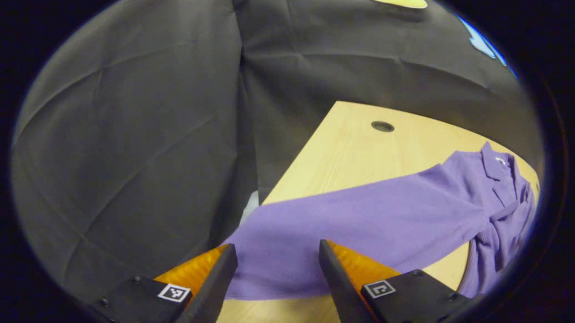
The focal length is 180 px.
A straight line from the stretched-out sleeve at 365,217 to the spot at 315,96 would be 22.8in long.
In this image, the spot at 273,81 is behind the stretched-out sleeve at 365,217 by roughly 19.5in.
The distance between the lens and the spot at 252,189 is 37.0in.
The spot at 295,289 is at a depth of 4.6in.
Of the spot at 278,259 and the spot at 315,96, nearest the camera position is the spot at 278,259.
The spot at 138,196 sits 14.8in from the camera.
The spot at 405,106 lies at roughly 18.7in from the camera.
